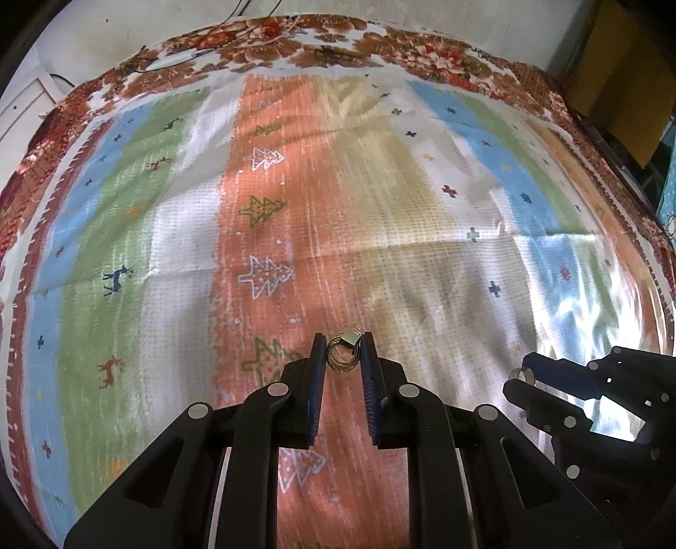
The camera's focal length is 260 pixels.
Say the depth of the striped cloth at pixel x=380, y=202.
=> ~9.3 inches
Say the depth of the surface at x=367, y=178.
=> ~9.9 inches
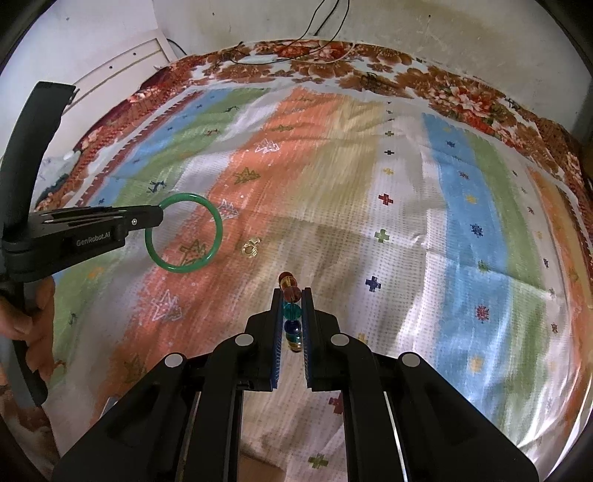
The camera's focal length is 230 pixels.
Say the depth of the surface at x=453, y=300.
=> ~7.7 inches
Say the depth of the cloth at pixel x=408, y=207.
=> ~10.2 inches
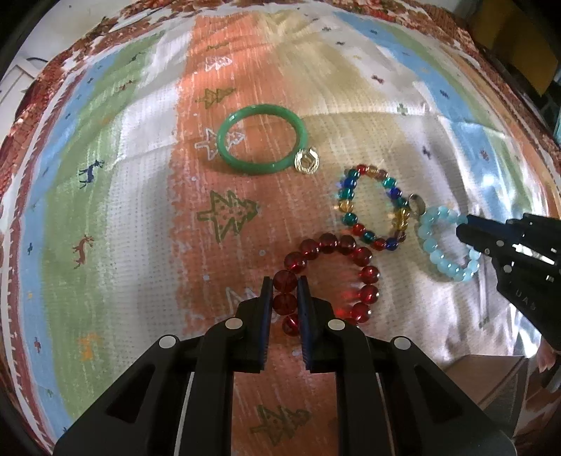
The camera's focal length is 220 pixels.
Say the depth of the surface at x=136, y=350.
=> ~4.2 inches
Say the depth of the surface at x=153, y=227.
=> ~5.4 inches
